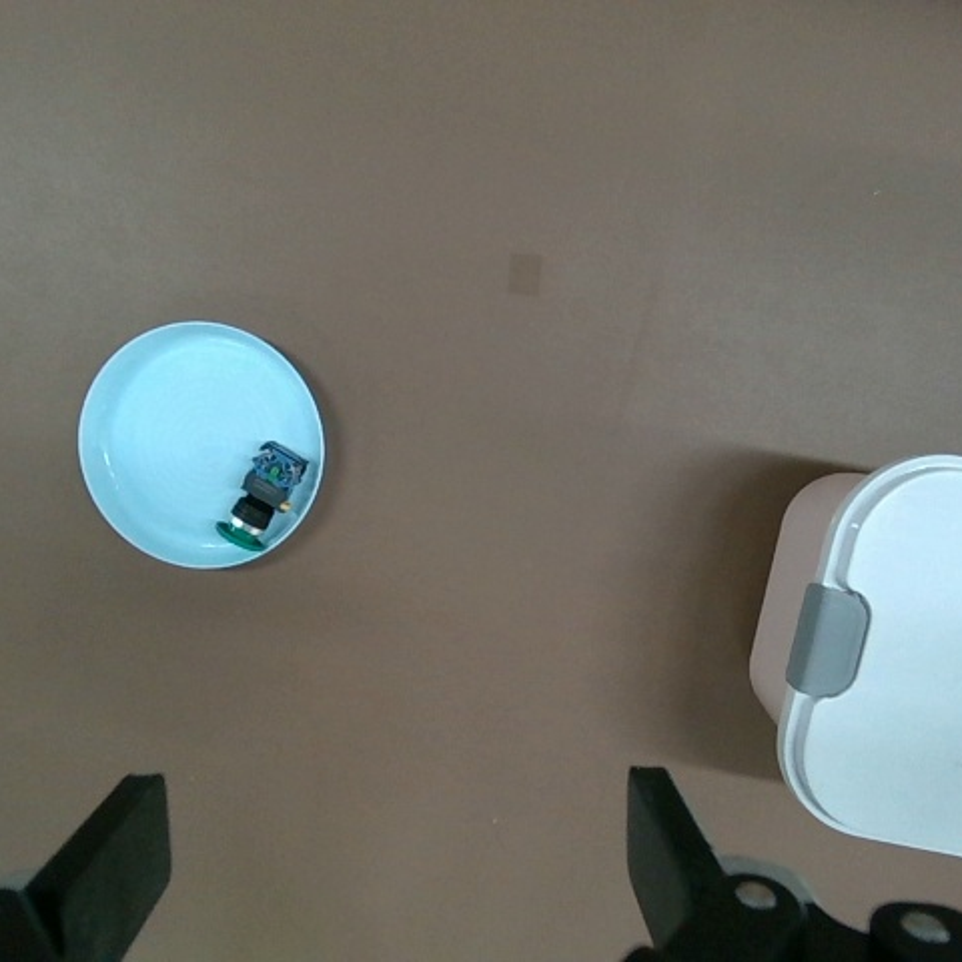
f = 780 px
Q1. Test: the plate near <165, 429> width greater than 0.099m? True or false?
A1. True.

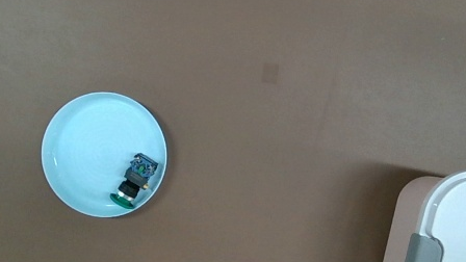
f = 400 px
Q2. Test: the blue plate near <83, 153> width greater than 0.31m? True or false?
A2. False.

